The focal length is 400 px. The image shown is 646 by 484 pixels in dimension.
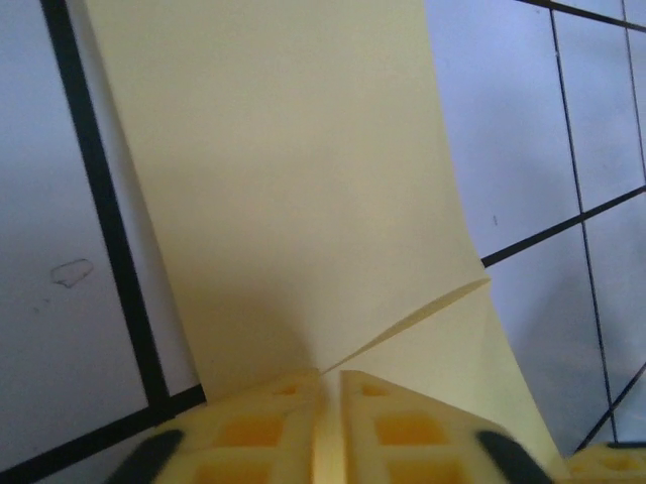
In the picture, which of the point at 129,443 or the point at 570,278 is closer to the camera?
the point at 129,443

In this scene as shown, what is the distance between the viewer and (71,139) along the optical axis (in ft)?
0.23

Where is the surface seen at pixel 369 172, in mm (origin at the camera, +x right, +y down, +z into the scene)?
(14, -20, 111)

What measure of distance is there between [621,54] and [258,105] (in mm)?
251

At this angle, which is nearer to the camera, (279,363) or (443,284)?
(279,363)

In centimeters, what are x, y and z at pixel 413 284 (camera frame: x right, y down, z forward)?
(2.8, 1.2, 12.0)

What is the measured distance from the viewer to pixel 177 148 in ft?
0.27

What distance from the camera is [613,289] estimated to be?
8.28 inches

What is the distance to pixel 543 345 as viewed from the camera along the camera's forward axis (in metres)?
0.17

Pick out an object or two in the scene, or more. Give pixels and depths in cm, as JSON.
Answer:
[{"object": "paper", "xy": [303, 182], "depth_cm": 9.8}]

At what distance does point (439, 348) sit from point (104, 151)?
0.11 meters

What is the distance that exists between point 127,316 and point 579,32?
0.794 feet

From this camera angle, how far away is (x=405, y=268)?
0.387 ft

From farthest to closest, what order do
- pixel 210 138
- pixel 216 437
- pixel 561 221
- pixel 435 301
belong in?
pixel 561 221 → pixel 435 301 → pixel 210 138 → pixel 216 437

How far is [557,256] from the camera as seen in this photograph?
175 mm

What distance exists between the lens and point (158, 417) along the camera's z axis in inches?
3.02

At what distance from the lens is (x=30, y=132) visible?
0.219 ft

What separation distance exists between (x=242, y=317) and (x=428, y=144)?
80 millimetres
